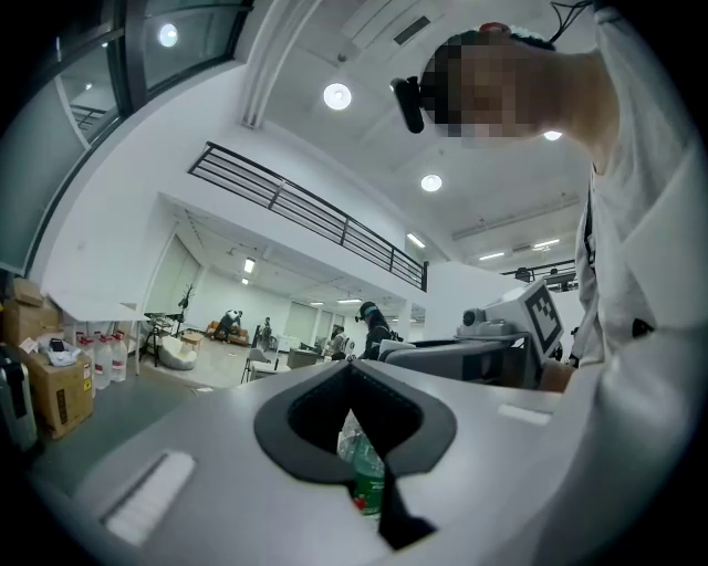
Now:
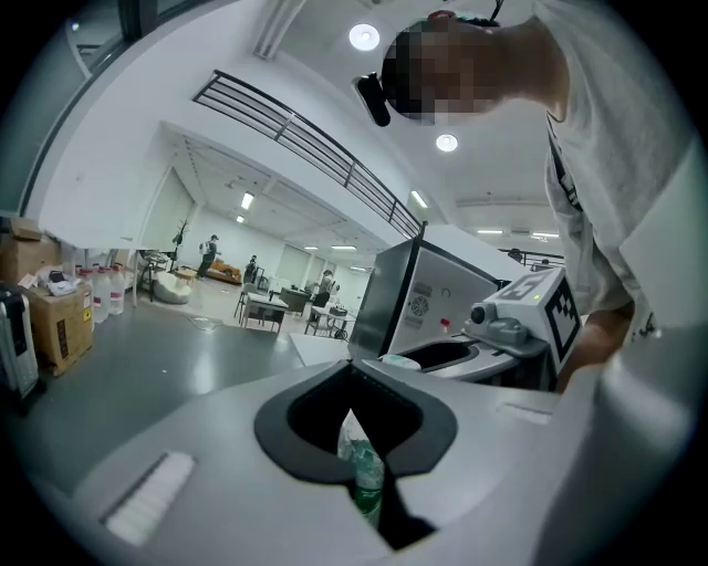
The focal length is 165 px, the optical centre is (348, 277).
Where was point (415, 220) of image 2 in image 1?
[415, 263]
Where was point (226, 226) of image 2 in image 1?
[232, 287]
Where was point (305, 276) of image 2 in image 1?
[314, 332]
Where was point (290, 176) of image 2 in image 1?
[286, 242]
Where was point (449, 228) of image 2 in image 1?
[451, 264]
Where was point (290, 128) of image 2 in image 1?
[282, 195]
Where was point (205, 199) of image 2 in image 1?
[210, 263]
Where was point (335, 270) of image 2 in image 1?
[344, 322]
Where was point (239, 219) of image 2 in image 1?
[244, 281]
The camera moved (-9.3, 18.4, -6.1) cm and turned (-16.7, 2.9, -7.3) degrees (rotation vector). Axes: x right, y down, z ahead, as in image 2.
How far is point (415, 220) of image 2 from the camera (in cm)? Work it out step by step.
In image 1: (415, 263)
Lens distortion: small
Without the rotation = (415, 263) rotated by (16.7, -2.9, 7.3) degrees = (414, 222)
Shift in y = 222 - 220 = 2 px, too small to triangulate
Depth ≈ 482.8 cm
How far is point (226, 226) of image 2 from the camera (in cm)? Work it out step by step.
In image 1: (232, 287)
Lens distortion: too large to triangulate
Depth ≈ 534.7 cm
